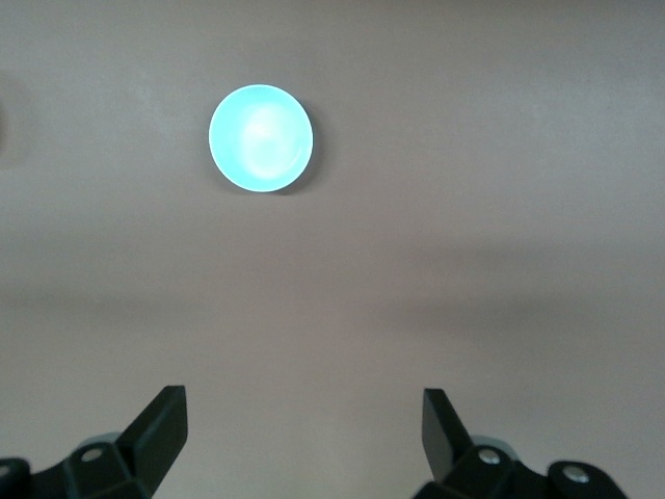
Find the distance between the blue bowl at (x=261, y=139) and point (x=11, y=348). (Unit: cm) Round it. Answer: Estimated: 45 centimeters.
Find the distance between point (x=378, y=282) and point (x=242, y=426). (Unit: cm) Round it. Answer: Estimated: 29 centimeters.
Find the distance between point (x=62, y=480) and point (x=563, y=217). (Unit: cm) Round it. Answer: Estimated: 57 centimeters.
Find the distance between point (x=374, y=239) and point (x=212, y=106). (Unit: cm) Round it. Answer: Estimated: 26 centimeters.
